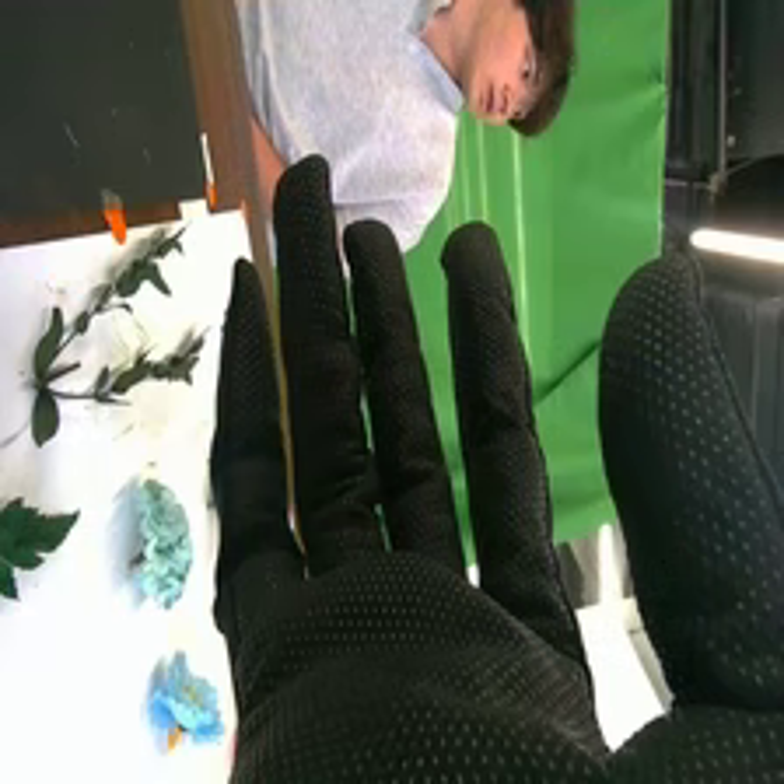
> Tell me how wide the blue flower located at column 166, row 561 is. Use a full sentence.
To grasp the blue flower located at column 166, row 561, the gripper must open about 2.7 cm.
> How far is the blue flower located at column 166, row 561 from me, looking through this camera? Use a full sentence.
Relative to the camera, the blue flower located at column 166, row 561 sits at a depth of 23.4 cm.
